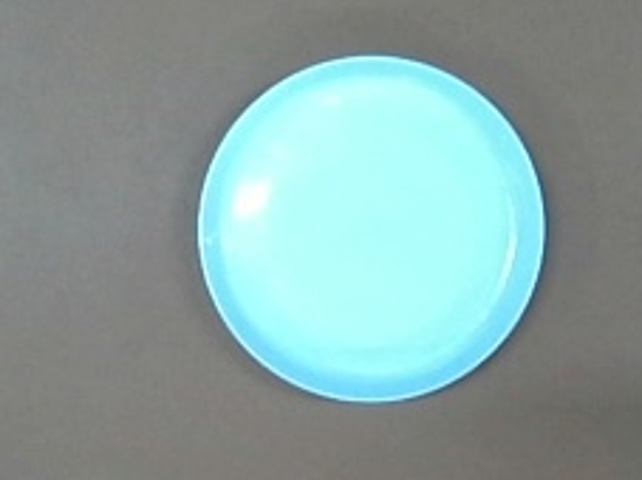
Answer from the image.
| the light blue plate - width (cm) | 18.5 |
